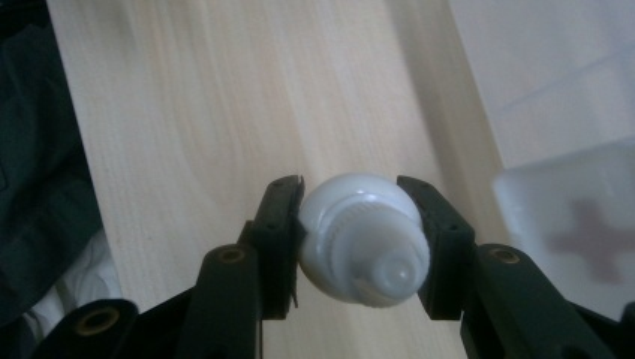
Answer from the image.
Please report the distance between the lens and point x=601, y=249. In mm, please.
That's 111 millimeters.

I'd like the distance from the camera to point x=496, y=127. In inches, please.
I'd say 7.1 inches.

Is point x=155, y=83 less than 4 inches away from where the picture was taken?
nope

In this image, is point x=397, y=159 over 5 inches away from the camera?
yep

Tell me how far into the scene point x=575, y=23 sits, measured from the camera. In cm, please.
The depth is 18.5 centimeters.

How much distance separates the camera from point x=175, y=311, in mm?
That's 64 millimeters.

